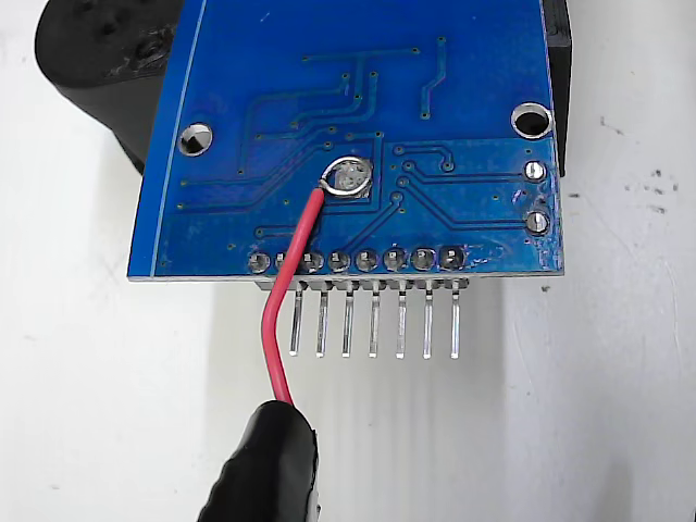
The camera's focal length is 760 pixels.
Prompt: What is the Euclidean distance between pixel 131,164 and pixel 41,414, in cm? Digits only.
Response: 9.6

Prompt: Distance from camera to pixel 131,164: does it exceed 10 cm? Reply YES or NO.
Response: YES

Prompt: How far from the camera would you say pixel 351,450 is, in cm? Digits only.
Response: 20.3

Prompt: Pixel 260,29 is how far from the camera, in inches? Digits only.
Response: 6.5

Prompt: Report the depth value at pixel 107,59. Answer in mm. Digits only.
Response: 180

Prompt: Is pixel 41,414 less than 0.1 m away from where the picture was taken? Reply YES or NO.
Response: NO

